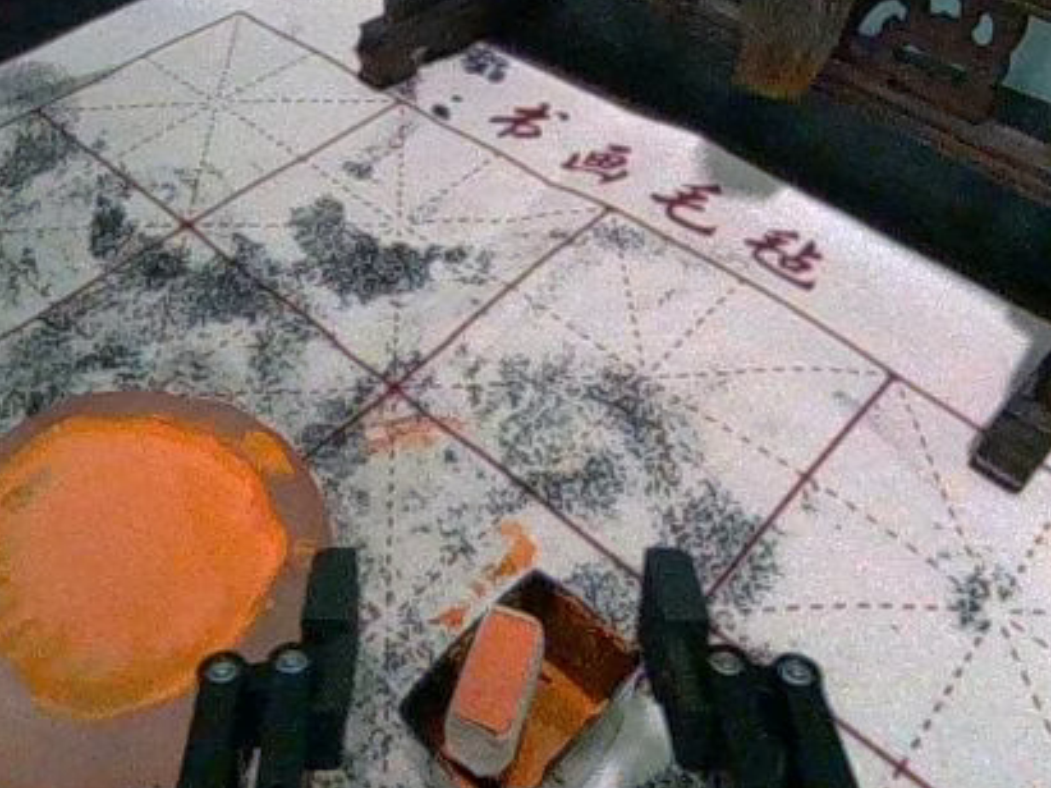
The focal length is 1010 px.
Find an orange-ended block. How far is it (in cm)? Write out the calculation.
Location: (497, 676)
Edge pixels: (455, 680), (531, 704)
Size in the image = sqrt((531 - 455)**2 + (704 - 680)**2) = 80 px
Actual size ~ 1.1 cm
Depth = focal length * actual size / size in the image = 1010 * 1.1 / 80 = 13.9 cm
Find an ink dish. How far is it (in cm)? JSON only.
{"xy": [131, 556], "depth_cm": 22.7}
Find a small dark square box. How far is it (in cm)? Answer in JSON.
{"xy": [581, 651], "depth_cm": 19.3}
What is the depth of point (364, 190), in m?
0.35
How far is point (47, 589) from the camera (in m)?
0.22
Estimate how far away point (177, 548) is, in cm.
22.8
